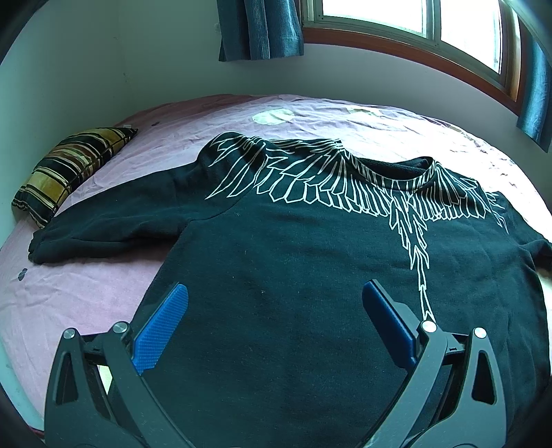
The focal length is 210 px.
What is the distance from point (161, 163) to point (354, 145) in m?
0.389

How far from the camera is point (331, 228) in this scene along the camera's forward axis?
0.780 feet

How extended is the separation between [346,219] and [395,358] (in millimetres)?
198

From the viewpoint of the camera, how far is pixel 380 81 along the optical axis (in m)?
0.585

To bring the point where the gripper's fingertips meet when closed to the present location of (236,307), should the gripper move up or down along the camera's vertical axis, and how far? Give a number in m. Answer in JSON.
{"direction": "down", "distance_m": 0.037}

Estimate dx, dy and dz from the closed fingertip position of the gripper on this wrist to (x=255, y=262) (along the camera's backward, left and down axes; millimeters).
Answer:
(-76, 18, 2)

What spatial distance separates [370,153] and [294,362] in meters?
0.379

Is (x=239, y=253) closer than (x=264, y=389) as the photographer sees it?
No

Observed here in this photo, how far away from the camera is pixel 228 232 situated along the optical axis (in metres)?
0.231

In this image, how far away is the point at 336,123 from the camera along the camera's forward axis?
448mm

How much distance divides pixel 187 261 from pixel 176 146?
33.1 cm

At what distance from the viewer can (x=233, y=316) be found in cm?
16.6

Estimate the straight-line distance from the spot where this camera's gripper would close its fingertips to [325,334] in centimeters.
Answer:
7.1

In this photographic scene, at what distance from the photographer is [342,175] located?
1.016 feet

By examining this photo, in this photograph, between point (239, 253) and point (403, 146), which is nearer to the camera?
point (239, 253)

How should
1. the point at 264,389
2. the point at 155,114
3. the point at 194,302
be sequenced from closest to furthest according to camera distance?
the point at 264,389 → the point at 194,302 → the point at 155,114

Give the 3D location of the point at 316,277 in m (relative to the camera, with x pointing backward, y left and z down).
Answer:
(-0.195, -0.039, 0.050)

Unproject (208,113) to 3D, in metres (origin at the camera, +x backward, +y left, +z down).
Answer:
(-0.535, 0.191, -0.321)

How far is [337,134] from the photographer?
16.54 inches

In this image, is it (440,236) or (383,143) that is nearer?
(440,236)

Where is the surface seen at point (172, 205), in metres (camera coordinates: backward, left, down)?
(-0.269, 0.140, -0.026)

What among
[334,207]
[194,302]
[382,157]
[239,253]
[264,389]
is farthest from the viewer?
[382,157]

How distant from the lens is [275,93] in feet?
2.276

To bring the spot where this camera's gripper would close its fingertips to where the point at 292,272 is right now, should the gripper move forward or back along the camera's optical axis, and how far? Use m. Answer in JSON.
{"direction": "forward", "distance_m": 0.069}

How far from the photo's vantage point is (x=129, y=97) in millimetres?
736

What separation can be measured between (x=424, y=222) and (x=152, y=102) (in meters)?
1.093
